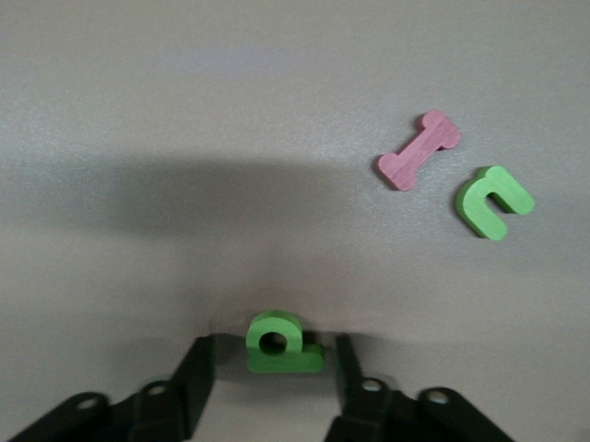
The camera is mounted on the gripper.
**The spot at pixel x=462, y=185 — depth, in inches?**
5.7

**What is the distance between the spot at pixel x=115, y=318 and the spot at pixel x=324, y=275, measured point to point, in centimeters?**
9.3

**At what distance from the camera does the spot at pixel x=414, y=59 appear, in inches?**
5.6

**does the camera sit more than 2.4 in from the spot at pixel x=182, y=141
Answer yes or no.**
Yes.

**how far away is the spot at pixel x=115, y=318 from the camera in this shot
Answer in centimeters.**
15.4

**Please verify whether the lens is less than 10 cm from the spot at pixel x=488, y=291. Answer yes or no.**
No.

